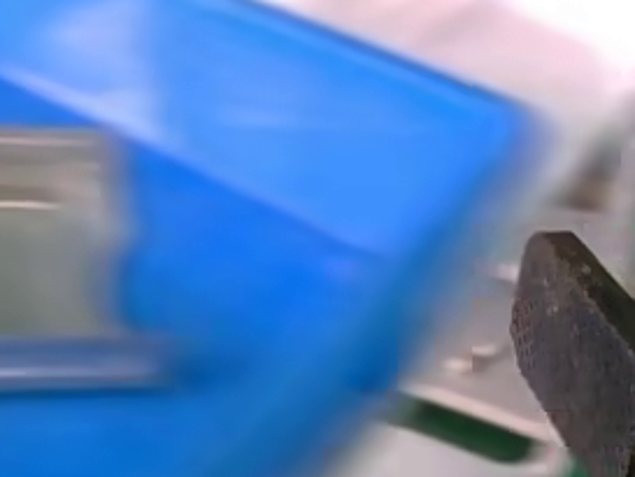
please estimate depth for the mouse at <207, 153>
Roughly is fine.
Not in this picture
How far does the camera sit from the spot at <275, 317>? Roughly is fine.
About 34 cm
What's the distance from my viewpoint to the spot at <405, 359>? Roughly is fine.
About 30 cm
If you measured from the camera, would the spot at <319, 15> or the blue bin at <110, 70> be closer?
The blue bin at <110, 70>
